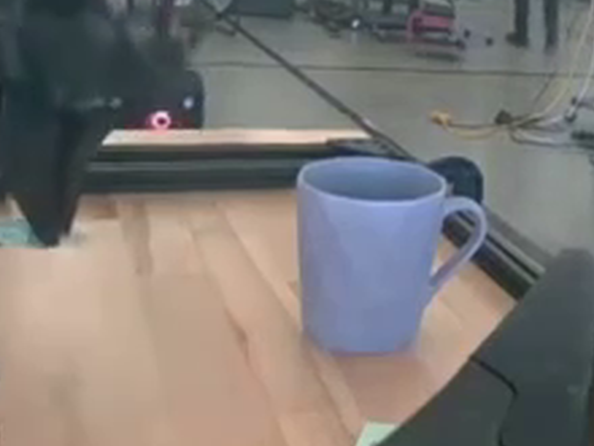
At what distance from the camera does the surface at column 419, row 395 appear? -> 19.2 in
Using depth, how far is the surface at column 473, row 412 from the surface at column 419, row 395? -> 17.0 in
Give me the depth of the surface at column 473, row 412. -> 2.6 in
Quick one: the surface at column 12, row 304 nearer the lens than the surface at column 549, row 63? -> yes
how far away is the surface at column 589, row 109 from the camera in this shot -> 170.6 in
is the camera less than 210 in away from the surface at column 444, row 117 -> yes
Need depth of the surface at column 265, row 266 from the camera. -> 25.6 in
